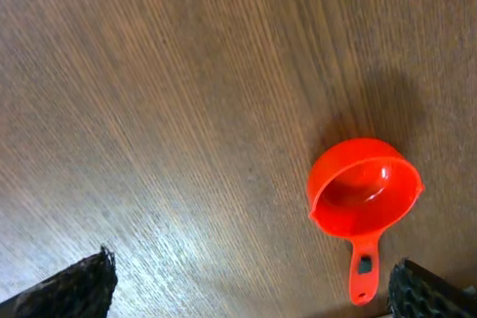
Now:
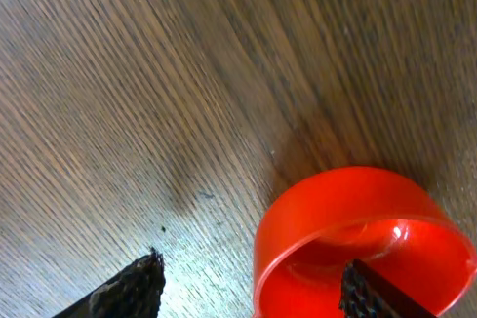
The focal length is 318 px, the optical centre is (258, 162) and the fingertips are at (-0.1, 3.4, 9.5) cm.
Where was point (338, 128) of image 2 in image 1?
[356, 117]
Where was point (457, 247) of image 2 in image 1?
[412, 179]
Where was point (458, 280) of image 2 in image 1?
[411, 198]
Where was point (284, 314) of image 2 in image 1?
[323, 216]
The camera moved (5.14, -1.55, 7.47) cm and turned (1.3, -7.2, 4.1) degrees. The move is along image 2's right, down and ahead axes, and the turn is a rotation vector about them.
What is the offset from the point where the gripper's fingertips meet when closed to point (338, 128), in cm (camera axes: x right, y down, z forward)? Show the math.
Match in image 1: (356, 117)
Lens distortion: small
With the camera's turn undone = (356, 117) rotated by (-1.3, 7.2, -4.1) degrees = (398, 114)
Shift in x = 398 - 338 = 60 px
Pixels from centre = 398 - 258 = 140 px
Depth = (focal length * move right - pixels from centre * move ahead) / shift = (318 * 5.14 - 140 * 7.47) / 60 = (1634.52 - 1045.8) / 60 = 588.72 / 60 = 9.8 cm
Right of the camera = (x - centre x) * depth / focal length = (338 - 258) * 9.8 / 318 = 2.5 cm
Down from the camera = (y - centre y) * depth / focal length = (128 - 162) * 9.8 / 318 = -1.0 cm
Offset = (right, down, depth) - fingertips = (2.5, -1.0, 9.8) - (-0.1, 3.4, 9.5) = (2.6, -4.4, 0.3) cm
Between the fingers? no
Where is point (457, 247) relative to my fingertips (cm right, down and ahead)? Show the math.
Match in image 1: (412, 179)
Lens distortion: small
With the camera's turn undone = (412, 179) rotated by (-1.3, 7.2, -4.1) degrees = (466, 174)
Shift in y = 174 - 247 = -73 px
Pixels from centre = 174 - 162 = 12 px
Depth = (focal length * move down - pixels from centre * move ahead) / shift = (318 * (-1.55) - 12 * 7.47) / (-73) = (-492.9 - 89.64) / (-73) = -582.54 / (-73) = 8.0 cm
Right of the camera = (x - centre x) * depth / focal length = (457 - 258) * 8.0 / 318 = 5.0 cm
Down from the camera = (y - centre y) * depth / focal length = (247 - 162) * 8.0 / 318 = 2.1 cm
Offset = (right, down, depth) - fingertips = (5.0, 2.1, 8.0) - (-0.1, 3.4, 9.5) = (5.1, -1.3, -1.5) cm
Between the fingers? no
